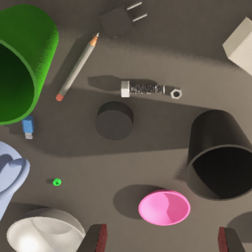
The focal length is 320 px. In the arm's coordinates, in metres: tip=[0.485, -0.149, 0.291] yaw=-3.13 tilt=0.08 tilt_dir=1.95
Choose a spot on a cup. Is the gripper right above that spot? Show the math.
Cup: at (35, 52)
Where the gripper would land: (161, 23)
Gap right in the image ≈ -0.106 m
Gap up in the image ≈ 0.003 m
Image right, in the arm's axes = (cos(yaw), sin(yaw)) = (cos(-3.13), sin(-3.13)) = (-1.000, -0.012)
Image up, in the arm's axes = (-sin(yaw), cos(yaw)) = (0.012, -1.000)
Move = gap right × image right + gap up × image up = -0.106 × (-1.000, -0.012) + 0.003 × (0.012, -1.000) = (0.106, -0.002) m
New position = tip + move = (0.485, -0.149) + (0.106, -0.002) = (0.591, -0.151) m
Distance to move = √(0.106² + (-0.002)²) = 0.106 m
Lined up (within 0.02 m)? 0.106 ≥ 0.02, so no
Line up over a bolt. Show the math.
Bolt: at (138, 88)
Where the gripper would land: (161, 23)
Gap right in the image ≈ -0.026 m
Gap up in the image ≈ -0.074 m
Image right, in the arm's axes = (cos(yaw), sin(yaw)) = (cos(-3.13), sin(-3.13)) = (-1.000, -0.012)
Image up, in the arm's axes = (-sin(yaw), cos(yaw)) = (0.012, -1.000)
Move = gap right × image right + gap up × image up = -0.026 × (-1.000, -0.012) + (-0.074) × (0.012, -1.000) = (0.025, 0.074) m
New position = tip + move = (0.485, -0.149) + (0.025, 0.074) = (0.510, -0.075) m
Distance to move = √(0.025² + 0.074²) = 0.078 m
Lined up before moving (within 0.02 m)? 0.078 ≥ 0.02, so no
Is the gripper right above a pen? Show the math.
Pen: at (77, 68)
Where the gripper would land: (161, 23)
Gap right in the image ≈ -0.097 m
Gap up in the image ≈ -0.051 m
Image right, in the arm's axes = (cos(yaw), sin(yaw)) = (cos(-3.13), sin(-3.13)) = (-1.000, -0.012)
Image up, in the arm's axes = (-sin(yaw), cos(yaw)) = (0.012, -1.000)
Move = gap right × image right + gap up × image up = -0.097 × (-1.000, -0.012) + (-0.051) × (0.012, -1.000) = (0.096, 0.052) m
New position = tip + move = (0.485, -0.149) + (0.096, 0.052) = (0.581, -0.097) m
Distance to move = √(0.096² + 0.052²) = 0.109 m
Lined up (within 0.02 m)? 0.109 ≥ 0.02, so no
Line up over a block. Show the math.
Block: at (250, 47)
Where the gripper would land: (161, 23)
Gap right in the image ≈ 0.091 m
Gap up in the image ≈ -0.010 m
Image right, in the arm's axes = (cos(yaw), sin(yaw)) = (cos(-3.13), sin(-3.13)) = (-1.000, -0.012)
Image up, in the arm's axes = (-sin(yaw), cos(yaw)) = (0.012, -1.000)
Move = gap right × image right + gap up × image up = 0.091 × (-1.000, -0.012) + (-0.010) × (0.012, -1.000) = (-0.091, 0.009) m
New position = tip + move = (0.485, -0.149) + (-0.091, 0.009) = (0.394, -0.140) m
Distance to move = √((-0.091)² + 0.009²) = 0.091 m
Lined up before moving (within 0.02 m)? 0.091 ≥ 0.02, so no
